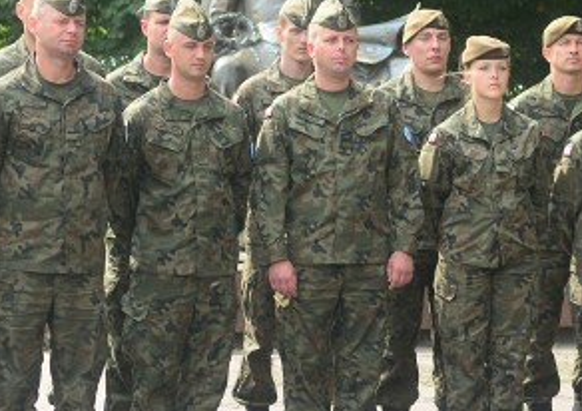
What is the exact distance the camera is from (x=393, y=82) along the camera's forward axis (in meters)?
9.98

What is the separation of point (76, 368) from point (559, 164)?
248 cm

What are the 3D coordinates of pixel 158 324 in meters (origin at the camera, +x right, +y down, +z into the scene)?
(-0.57, 0.51, 8.36)

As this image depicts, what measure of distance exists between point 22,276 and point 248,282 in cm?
160

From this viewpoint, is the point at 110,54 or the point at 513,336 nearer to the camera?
the point at 513,336

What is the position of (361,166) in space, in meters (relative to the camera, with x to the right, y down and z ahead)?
(0.31, -0.17, 8.57)

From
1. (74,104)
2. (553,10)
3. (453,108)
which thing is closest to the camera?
(74,104)

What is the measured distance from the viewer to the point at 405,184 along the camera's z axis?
28.4 ft

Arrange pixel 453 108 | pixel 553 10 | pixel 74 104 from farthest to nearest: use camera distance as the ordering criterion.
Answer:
pixel 553 10 → pixel 453 108 → pixel 74 104

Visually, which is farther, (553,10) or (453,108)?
(553,10)

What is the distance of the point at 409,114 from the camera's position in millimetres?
9730

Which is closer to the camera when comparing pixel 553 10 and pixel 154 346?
pixel 154 346

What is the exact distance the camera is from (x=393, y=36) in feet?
49.5

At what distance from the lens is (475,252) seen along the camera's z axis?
883 centimetres

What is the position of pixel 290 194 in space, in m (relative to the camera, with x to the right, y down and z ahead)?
(0.00, -0.05, 8.61)

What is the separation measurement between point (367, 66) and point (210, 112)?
6514 millimetres

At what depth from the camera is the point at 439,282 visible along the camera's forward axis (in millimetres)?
9008

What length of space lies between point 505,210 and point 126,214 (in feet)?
5.60

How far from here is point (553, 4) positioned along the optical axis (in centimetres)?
2415

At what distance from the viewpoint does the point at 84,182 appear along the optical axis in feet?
26.4

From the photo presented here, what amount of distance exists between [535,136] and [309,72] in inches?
54.2

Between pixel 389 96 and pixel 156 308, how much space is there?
145 centimetres

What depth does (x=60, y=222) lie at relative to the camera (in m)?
7.98
